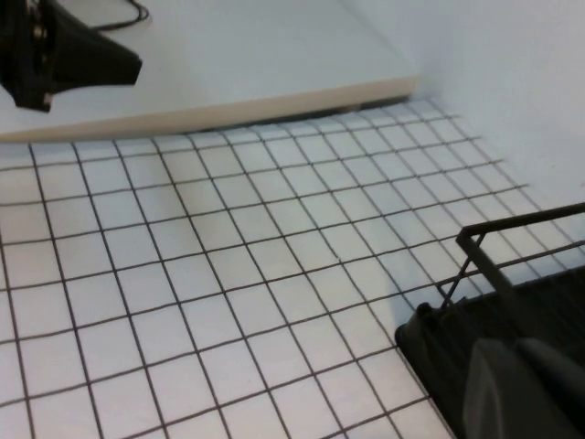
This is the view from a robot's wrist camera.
Which is nearer in depth, the surface at (443, 328) or the surface at (579, 389)?
surface at (579, 389)
Of the surface at (197, 283) and the surface at (540, 357), which sits deeper in the scene?
surface at (197, 283)
What's the z-distance of the surface at (304, 253) from the camera, in mm? Digits only.
547
